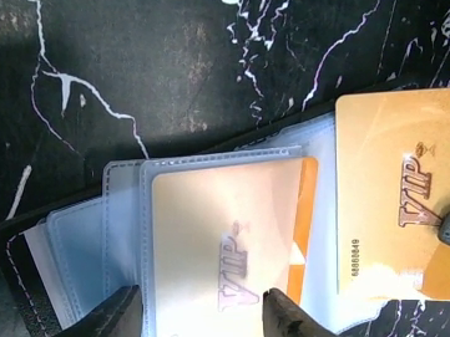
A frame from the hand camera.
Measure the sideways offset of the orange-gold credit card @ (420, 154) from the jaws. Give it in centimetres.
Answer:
right by 7.3 centimetres
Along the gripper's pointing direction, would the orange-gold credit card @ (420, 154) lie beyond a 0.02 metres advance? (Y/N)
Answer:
Y
